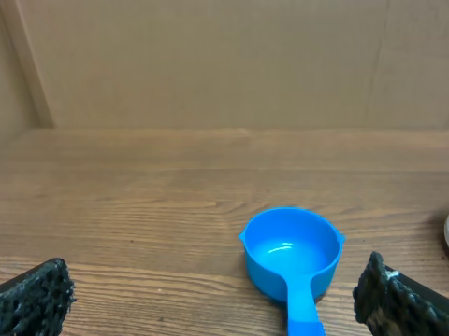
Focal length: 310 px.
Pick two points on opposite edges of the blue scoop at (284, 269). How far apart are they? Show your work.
True span ≈ 7.2 cm
Endpoints: (246, 261), (331, 279)
Span in pixels = √((331 − 246)² + (279 − 261)²) = 87 px
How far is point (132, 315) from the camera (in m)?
0.269
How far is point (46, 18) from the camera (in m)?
0.559
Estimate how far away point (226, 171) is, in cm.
47.3
